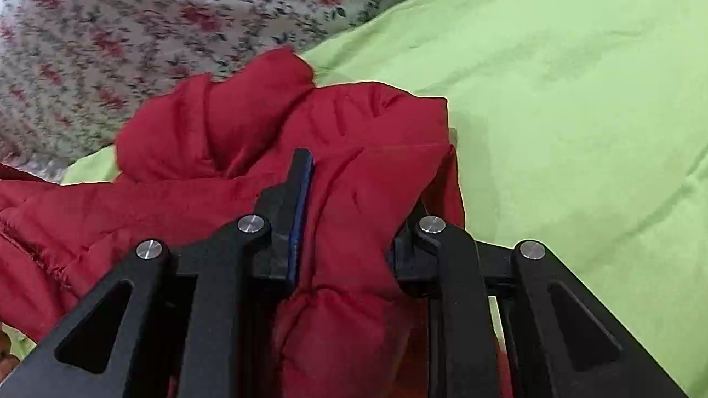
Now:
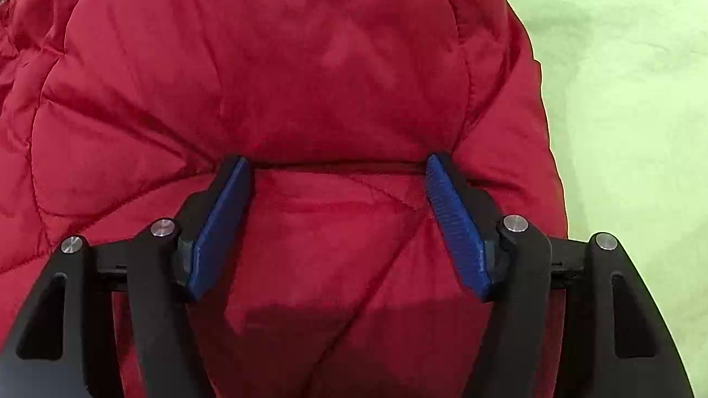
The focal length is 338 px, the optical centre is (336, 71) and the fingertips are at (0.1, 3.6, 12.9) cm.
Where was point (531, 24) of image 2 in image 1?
[454, 77]
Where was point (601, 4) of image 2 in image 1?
[508, 43]
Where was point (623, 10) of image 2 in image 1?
[526, 41]
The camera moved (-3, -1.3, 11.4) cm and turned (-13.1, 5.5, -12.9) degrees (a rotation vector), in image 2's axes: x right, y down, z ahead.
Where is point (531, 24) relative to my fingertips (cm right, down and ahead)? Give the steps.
In image 1: (454, 77)
Lens distortion: too large to triangulate
Estimated depth ≈ 16.5 cm
Right of the camera ≈ 10.9 cm
Down from the camera ≈ -2.6 cm
From the fingertips = (right, down, depth) - fingertips = (10.9, -2.6, 16.5) - (0.1, 3.6, 12.9) = (10.8, -6.2, 3.6) cm
Between the fingers? no
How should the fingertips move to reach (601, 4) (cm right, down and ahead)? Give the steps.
In image 1: (508, 43)
Lens distortion: too large to triangulate
Estimated depth ≈ 15.6 cm
Right of the camera ≈ 16.2 cm
Down from the camera ≈ -4.1 cm
From the fingertips = (right, down, depth) - fingertips = (16.2, -4.1, 15.6) - (0.1, 3.6, 12.9) = (16.1, -7.7, 2.7) cm
Between the fingers? no
